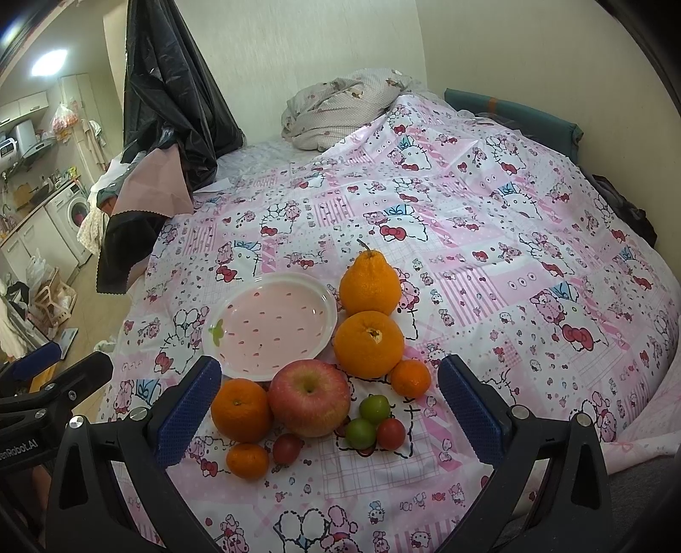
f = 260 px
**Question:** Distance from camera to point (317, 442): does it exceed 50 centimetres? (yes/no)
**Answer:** no

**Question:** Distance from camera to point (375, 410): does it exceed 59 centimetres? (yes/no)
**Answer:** no

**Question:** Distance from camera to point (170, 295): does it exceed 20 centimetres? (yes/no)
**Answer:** yes

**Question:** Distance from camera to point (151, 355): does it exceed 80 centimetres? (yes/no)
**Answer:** no

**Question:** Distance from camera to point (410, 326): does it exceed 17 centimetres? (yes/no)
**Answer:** yes

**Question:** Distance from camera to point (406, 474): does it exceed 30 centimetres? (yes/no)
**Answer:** no

